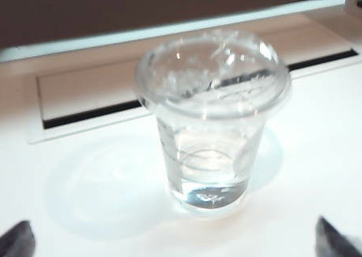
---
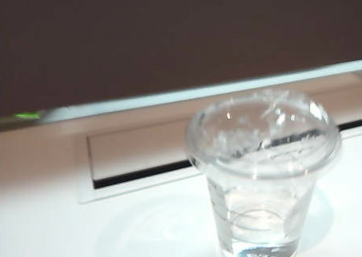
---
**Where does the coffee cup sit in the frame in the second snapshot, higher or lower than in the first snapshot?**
Lower

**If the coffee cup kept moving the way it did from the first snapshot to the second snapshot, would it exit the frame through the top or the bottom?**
The bottom

